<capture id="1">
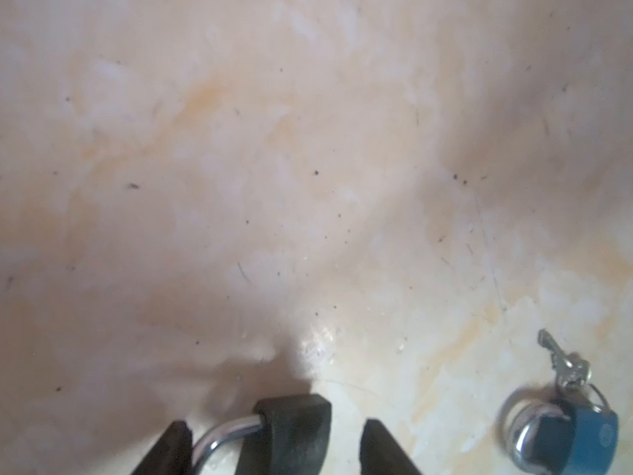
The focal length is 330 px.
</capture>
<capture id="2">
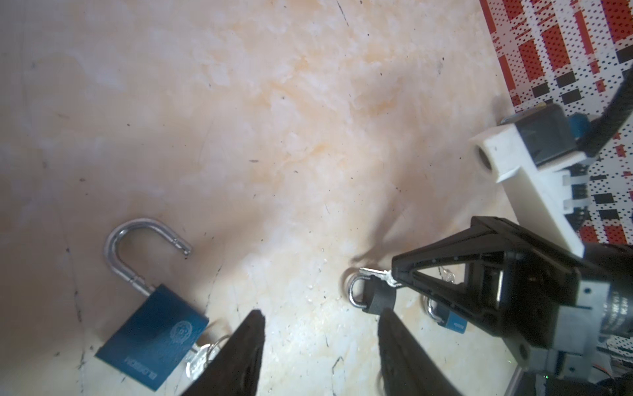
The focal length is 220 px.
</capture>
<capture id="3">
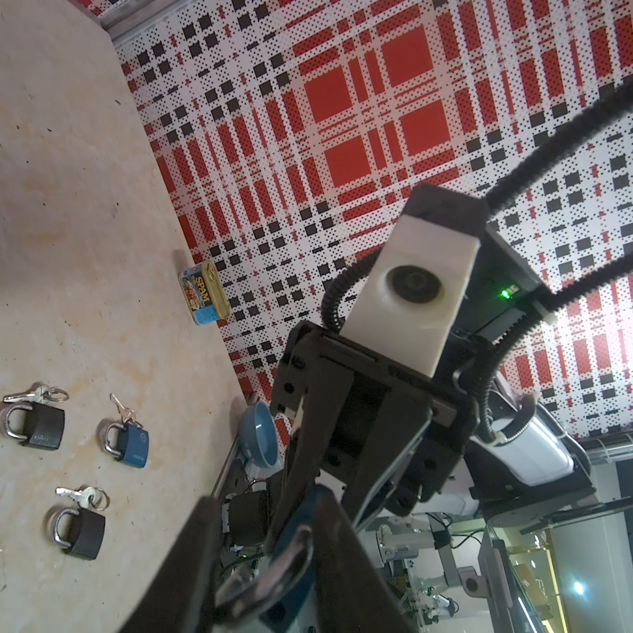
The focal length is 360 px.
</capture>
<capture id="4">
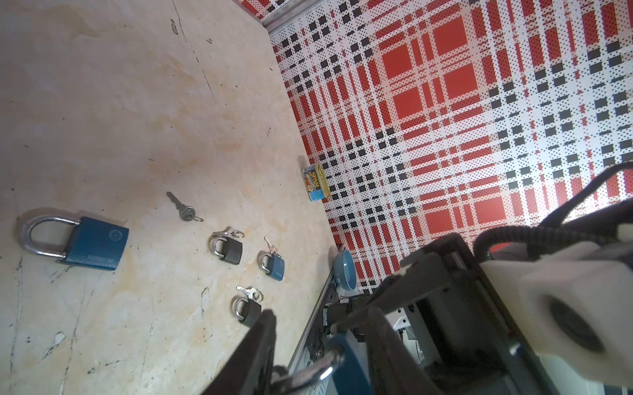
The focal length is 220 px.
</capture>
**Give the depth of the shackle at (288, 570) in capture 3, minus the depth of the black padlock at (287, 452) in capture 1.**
-0.9 in

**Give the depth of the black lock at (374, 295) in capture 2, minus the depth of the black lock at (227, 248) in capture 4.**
-5.2 in

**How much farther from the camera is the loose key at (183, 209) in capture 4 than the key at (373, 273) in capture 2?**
3.3 in

